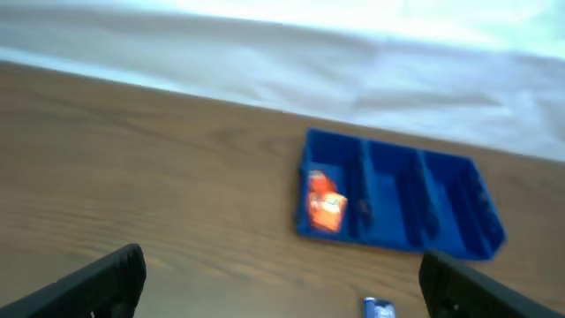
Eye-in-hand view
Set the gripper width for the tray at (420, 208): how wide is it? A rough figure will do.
Approx. 171 millimetres

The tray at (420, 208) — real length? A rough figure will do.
Approx. 302 millimetres

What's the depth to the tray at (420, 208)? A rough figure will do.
Approx. 446 millimetres

